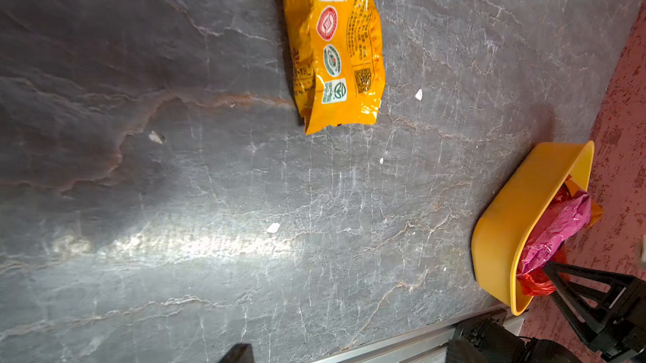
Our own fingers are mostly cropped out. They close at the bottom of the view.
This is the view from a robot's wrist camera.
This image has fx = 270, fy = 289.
gripper tip distance to the shallow mustard-yellow plastic storage box seen at (515, 210) (cm) = 32
